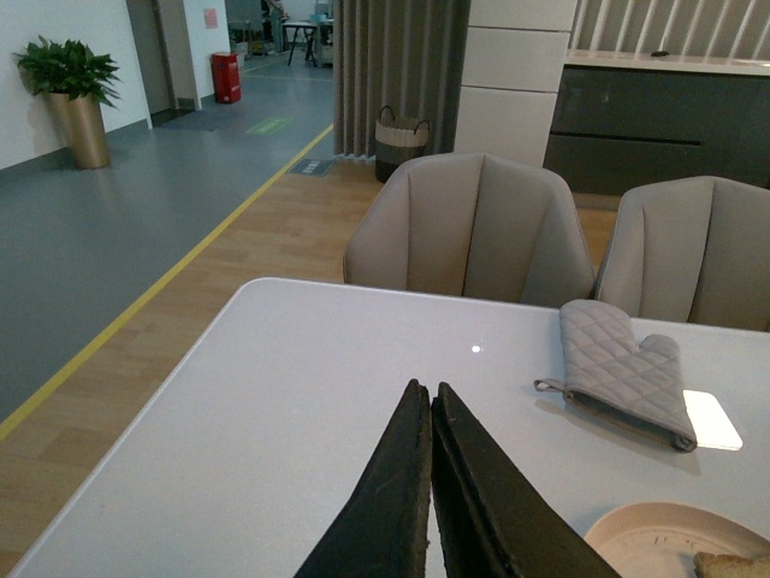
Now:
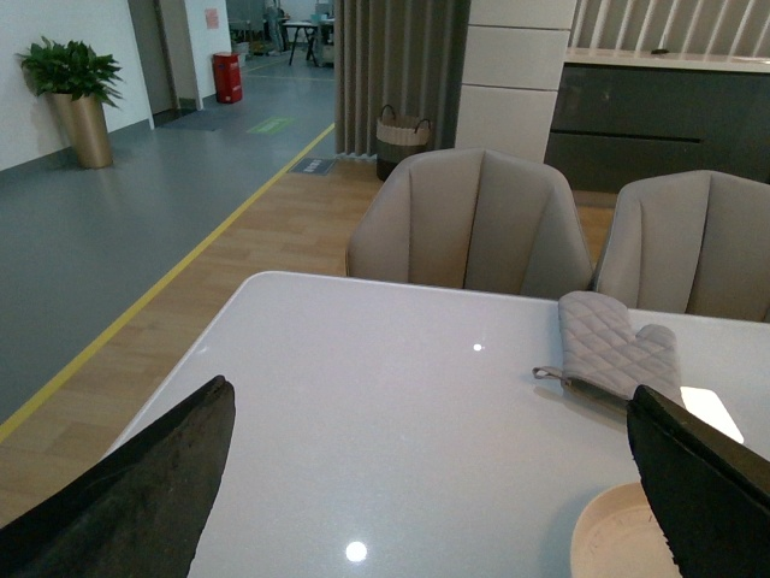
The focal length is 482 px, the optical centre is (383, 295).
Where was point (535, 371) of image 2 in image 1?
[537, 383]
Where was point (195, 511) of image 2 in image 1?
on the gripper
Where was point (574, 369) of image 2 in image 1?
[576, 381]
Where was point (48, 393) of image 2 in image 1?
[42, 397]
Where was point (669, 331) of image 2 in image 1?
[672, 342]
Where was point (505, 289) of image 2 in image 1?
[505, 296]
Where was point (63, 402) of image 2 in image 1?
[57, 407]
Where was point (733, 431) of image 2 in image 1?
[740, 447]
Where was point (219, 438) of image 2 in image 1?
on the gripper
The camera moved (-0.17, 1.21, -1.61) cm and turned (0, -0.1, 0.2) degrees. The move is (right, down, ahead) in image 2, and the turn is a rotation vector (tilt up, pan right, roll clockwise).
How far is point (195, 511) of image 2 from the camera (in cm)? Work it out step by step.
In image 1: it moves with the camera, so can't triangulate
Depth ~ 8.4 cm
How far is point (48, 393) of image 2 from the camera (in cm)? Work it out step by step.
In image 1: (42, 397)
Lens distortion: small
Corrected for the turn = (42, 397) rotated by (0, 0.1, -0.2) degrees = (44, 398)
Shift in y = 398 - 393 = 5 px, too small to triangulate
Depth ~ 153.9 cm
